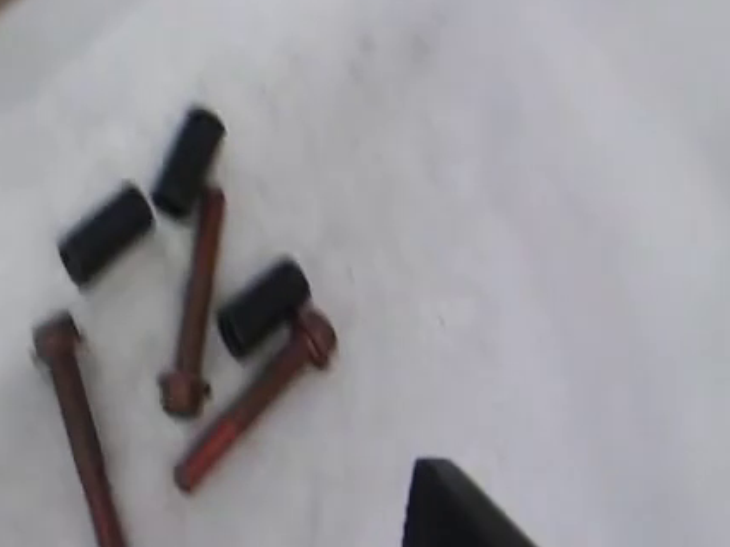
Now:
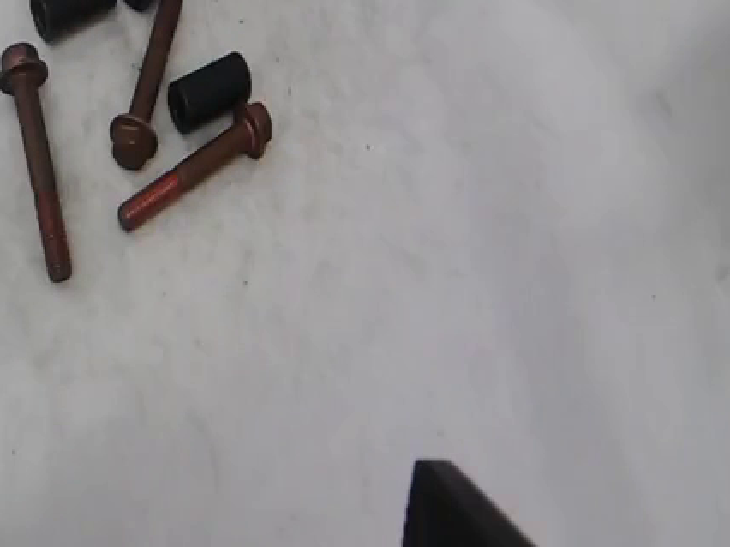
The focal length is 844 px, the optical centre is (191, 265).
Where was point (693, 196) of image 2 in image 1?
out of view
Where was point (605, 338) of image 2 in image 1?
[712, 474]
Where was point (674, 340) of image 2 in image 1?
out of view
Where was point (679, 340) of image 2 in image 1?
out of view
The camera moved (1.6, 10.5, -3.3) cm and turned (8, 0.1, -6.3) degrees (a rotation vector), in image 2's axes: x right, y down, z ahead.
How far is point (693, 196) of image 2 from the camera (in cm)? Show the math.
Same point in image 1: out of view, so can't triangulate
Depth ≈ 35.5 cm
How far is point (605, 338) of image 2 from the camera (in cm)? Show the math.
Same point in image 1: (712, 474)
Lens distortion: small
Without the rotation = (712, 474) rotated by (-8, -0.1, 6.3) degrees = (703, 664)
Parallax in y = 664 − 338 = 326 px
Pixels from centre = 664 − 265 = 399 px
Depth = (focal length × move down − pixels from centre × move ahead) / parallax = (844 × 10.5 − 399 × (-3.3)) / 326 = (8862 − (-1316.7)) / 326 = 10178.7 / 326 = 31.2 cm
